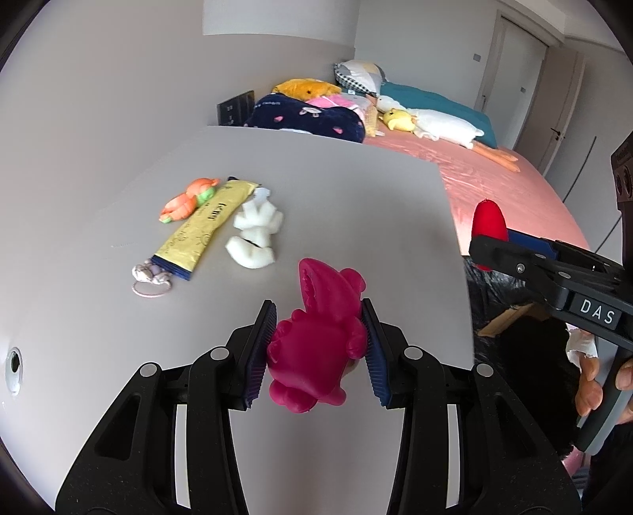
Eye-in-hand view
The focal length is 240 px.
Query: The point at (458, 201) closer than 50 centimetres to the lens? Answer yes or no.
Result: no
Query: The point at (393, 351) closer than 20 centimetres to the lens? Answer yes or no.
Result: yes
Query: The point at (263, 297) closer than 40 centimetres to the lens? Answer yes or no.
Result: yes
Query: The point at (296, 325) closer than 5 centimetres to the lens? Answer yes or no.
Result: no
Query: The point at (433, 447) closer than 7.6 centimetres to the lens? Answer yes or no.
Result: yes
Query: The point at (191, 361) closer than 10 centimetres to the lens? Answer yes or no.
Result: no
